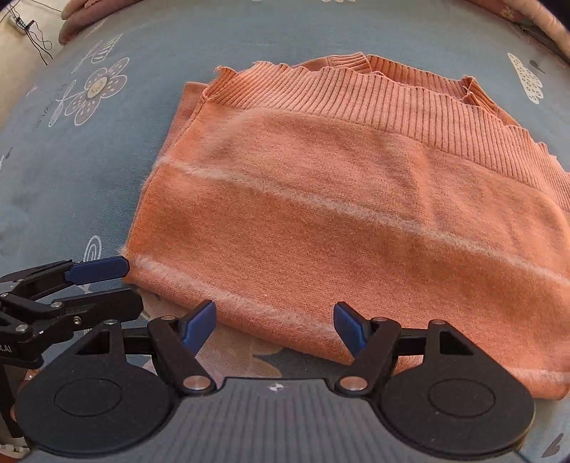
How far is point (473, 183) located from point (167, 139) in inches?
11.54

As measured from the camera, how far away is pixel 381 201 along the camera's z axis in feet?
0.59

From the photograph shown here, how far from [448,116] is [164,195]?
10.90 inches

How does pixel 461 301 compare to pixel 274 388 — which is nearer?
pixel 274 388

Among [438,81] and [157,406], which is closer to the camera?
[157,406]

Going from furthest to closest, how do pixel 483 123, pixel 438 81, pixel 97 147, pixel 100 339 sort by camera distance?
pixel 97 147
pixel 438 81
pixel 483 123
pixel 100 339

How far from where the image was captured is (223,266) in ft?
0.66

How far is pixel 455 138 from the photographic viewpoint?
184 mm

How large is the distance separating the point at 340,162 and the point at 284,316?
0.12m

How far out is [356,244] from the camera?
0.601ft

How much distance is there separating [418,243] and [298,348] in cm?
11.3

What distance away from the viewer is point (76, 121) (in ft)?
1.08

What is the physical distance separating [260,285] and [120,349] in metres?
0.13

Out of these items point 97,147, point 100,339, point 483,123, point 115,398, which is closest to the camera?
point 115,398

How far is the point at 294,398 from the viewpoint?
53 millimetres

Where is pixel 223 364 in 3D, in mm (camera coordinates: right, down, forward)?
(-41, 94, 191)

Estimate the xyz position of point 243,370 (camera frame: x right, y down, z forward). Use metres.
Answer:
(-0.024, 0.096, 0.187)

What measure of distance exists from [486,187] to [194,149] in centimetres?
26.6

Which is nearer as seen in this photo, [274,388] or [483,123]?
[274,388]

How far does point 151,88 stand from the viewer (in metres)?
0.30

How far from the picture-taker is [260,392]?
55 millimetres

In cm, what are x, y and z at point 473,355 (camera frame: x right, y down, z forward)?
(5.8, 3.3, 5.7)

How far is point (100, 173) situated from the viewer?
0.896ft
